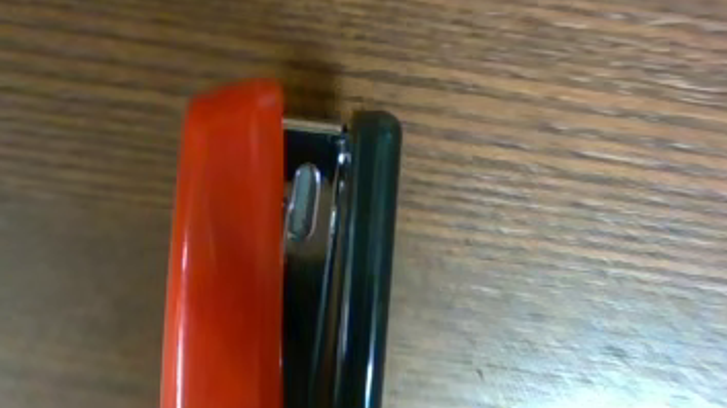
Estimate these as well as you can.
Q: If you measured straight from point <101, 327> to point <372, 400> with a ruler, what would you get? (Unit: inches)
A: 1.7 inches.
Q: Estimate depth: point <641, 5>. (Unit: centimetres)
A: 9.6 centimetres.
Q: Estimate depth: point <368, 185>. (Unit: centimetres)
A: 8.3 centimetres.
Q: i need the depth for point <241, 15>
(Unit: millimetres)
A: 91 millimetres.
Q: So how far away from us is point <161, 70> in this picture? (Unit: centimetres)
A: 9.1 centimetres.
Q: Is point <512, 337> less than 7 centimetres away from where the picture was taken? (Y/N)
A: N.
